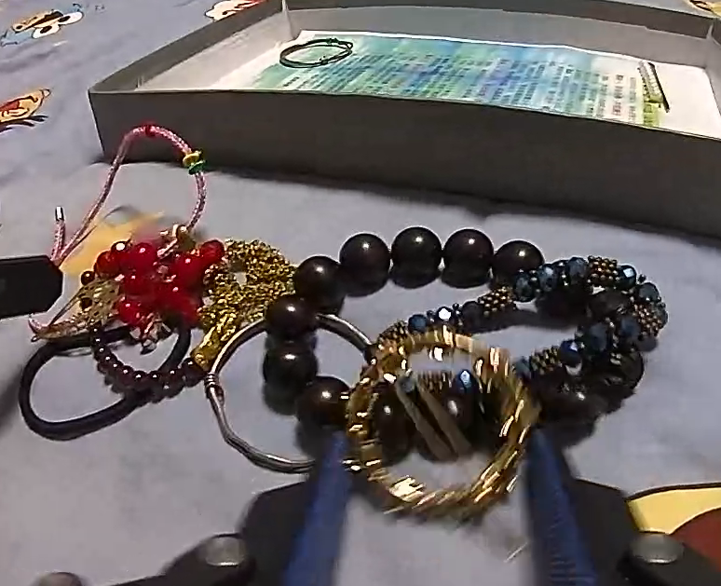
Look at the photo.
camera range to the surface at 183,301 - 0.17 metres.
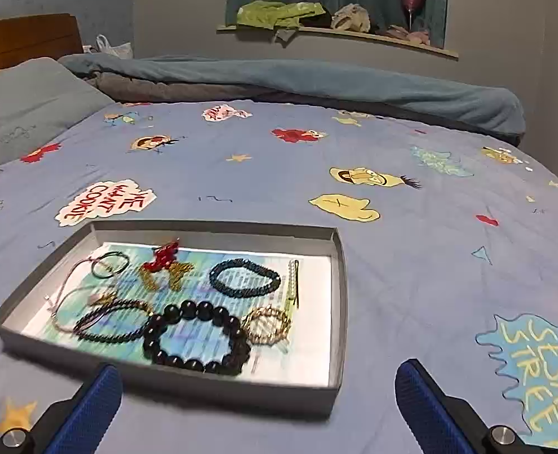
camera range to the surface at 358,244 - 0.38 metres.
